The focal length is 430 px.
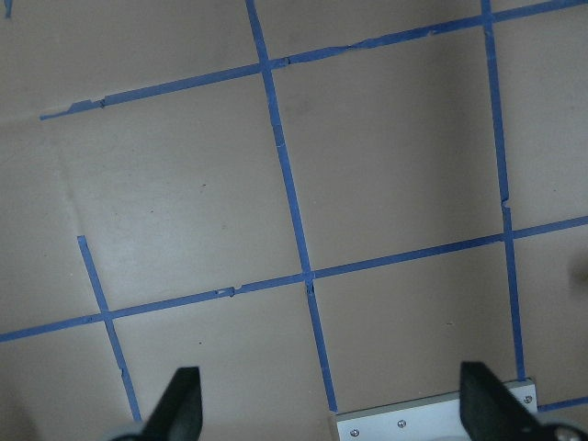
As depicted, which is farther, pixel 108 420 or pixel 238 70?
pixel 108 420

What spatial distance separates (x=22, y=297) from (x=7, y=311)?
0.028m

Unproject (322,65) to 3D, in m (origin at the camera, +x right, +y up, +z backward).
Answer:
(0.029, 0.164, -0.453)

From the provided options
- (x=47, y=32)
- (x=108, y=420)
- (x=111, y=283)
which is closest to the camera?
(x=47, y=32)

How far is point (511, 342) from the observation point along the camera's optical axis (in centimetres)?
52.9

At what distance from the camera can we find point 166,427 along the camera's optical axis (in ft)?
0.362

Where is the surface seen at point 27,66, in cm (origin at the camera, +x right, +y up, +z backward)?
(-28.5, 16.3, -45.0)

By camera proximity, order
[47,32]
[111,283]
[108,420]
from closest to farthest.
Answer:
[47,32] < [111,283] < [108,420]

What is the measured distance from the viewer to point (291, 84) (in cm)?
45.7

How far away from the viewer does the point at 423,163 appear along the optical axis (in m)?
0.478

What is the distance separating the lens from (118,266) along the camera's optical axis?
500 millimetres

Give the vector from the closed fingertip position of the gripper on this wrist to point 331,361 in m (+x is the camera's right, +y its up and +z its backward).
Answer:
(0.032, -0.118, -0.371)

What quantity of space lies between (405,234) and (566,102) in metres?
0.225

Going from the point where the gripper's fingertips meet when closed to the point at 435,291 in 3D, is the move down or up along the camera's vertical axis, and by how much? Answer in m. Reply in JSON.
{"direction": "down", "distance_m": 0.028}

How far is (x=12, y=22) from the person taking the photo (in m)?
0.440

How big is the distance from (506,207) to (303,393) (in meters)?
0.334

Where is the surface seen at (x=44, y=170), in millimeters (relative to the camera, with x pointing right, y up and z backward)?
(-280, 56, -475)

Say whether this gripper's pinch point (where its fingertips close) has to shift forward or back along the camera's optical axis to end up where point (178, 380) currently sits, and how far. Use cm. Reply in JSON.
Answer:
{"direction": "back", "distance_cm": 2.6}

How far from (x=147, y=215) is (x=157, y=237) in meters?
0.028

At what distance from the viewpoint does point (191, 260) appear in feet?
1.640

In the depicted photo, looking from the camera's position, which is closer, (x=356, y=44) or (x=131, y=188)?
(x=356, y=44)

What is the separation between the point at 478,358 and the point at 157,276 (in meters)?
0.406

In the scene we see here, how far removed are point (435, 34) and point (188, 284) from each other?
0.390 metres

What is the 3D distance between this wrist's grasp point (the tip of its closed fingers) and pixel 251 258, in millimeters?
346

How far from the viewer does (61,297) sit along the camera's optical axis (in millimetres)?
508

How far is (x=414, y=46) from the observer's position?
45.0 cm

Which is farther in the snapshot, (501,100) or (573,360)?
(573,360)
